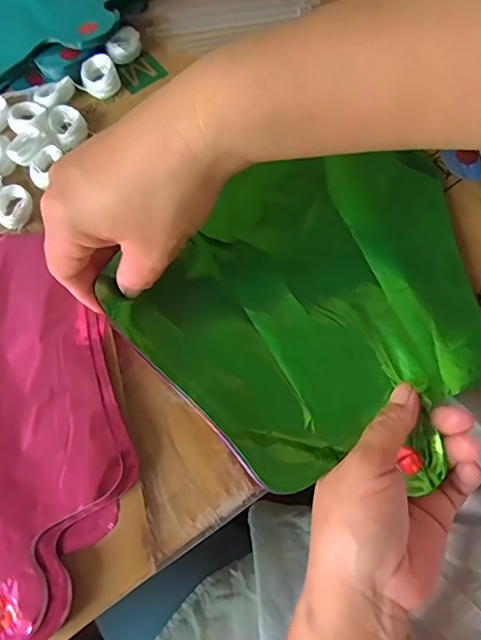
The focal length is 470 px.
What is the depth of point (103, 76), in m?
0.34
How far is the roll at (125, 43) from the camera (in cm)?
36.2
